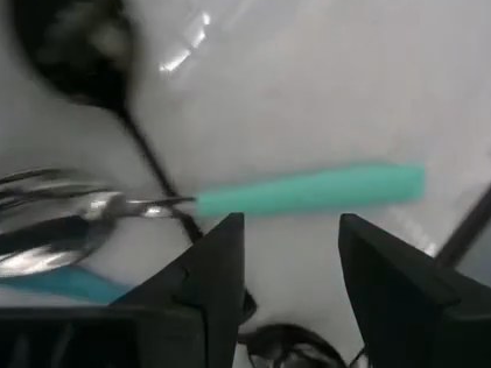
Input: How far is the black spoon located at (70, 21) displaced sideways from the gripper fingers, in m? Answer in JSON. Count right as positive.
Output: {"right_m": -0.072}
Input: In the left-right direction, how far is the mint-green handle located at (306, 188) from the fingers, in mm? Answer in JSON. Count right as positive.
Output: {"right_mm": 11}
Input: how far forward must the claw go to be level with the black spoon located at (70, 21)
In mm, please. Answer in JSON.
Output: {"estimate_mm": 35}
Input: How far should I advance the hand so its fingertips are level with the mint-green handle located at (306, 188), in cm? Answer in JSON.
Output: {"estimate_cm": 6.6}
